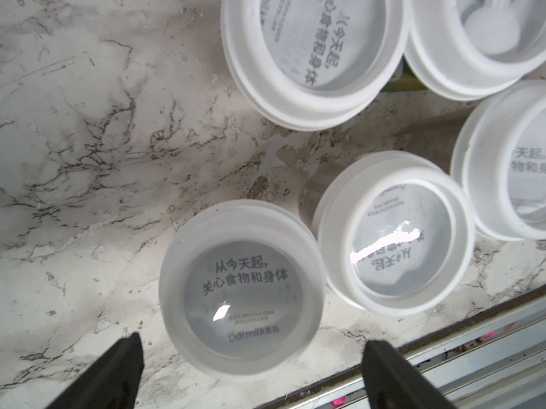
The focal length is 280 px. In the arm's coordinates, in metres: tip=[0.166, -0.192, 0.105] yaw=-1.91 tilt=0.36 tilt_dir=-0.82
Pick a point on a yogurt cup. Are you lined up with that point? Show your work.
Yogurt cup: at (315, 9)
Going straight down, the gripper lands at: (247, 334)
Offset right in the image ~ 0.026 m
Offset up in the image ~ 0.110 m
Image right, in the arm's axes = (cos(yaw), sin(yaw)) = (cos(-1.91), sin(-1.91)) = (-0.333, -0.943)
Image up, in the arm's axes = (-sin(yaw), cos(yaw)) = (0.943, -0.333)
Move = offset right * image right + offset up * image up = 0.026 * (-0.333, -0.943) + 0.110 * (0.943, -0.333) = (0.095, -0.061) m
New position = tip + move = (0.166, -0.192) + (0.095, -0.061) = (0.261, -0.253) m
Length of the move = sqrt(0.095**2 + (-0.061)**2) = 0.113 m
Lined up (within 0.02 m)? 0.113 >= 0.02, so no
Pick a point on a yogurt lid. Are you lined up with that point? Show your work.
Yogurt lid: at (243, 266)
Going straight down, the gripper lands at: (247, 334)
Offset right in the image ~ -0.001 m
Offset up in the image ~ 0.026 m
Image right, in the arm's axes = (cos(yaw), sin(yaw)) = (cos(-1.91), sin(-1.91)) = (-0.333, -0.943)
Image up, in the arm's axes = (-sin(yaw), cos(yaw)) = (0.943, -0.333)
Move = offset right * image right + offset up * image up = -0.001 * (-0.333, -0.943) + 0.026 * (0.943, -0.333) = (0.025, -0.008) m
New position = tip + move = (0.166, -0.192) + (0.025, -0.008) = (0.191, -0.200) m
Length of the move = sqrt(0.025**2 + (-0.008)**2) = 0.026 m
Lined up (within 0.02 m)? 0.026 >= 0.02, so no
